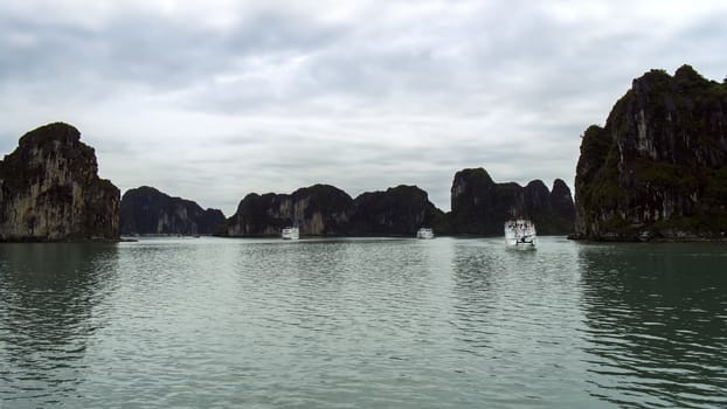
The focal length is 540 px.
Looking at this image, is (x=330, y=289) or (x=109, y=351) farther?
(x=330, y=289)

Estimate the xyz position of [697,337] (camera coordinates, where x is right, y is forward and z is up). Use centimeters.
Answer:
(1744, 2844, -693)

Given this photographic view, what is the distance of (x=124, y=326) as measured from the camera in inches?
1294

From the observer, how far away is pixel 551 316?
116 feet

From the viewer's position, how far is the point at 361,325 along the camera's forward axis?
32781 millimetres

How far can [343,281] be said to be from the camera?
59656 millimetres

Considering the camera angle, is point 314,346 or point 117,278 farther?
point 117,278

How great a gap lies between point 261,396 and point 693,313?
2989 cm

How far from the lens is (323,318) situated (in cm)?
3556

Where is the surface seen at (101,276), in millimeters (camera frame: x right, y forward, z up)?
(-32001, 66375, -8766)

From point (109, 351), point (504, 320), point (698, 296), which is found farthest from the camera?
point (698, 296)

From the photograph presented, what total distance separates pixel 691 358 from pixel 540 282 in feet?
105

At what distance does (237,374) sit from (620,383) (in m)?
14.8

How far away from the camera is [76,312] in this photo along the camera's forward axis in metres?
37.9

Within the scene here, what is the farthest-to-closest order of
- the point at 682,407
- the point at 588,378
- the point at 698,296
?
the point at 698,296, the point at 588,378, the point at 682,407

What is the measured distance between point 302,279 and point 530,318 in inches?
1280

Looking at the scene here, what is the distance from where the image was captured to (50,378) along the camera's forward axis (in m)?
21.8

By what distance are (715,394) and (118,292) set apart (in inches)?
1825

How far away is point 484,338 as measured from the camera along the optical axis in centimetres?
2886

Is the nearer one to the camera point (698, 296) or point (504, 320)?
point (504, 320)

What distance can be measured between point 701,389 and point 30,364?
2697cm

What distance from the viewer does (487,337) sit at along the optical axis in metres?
29.1

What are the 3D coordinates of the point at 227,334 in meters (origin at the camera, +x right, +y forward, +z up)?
(-7.62, 30.47, -7.30)
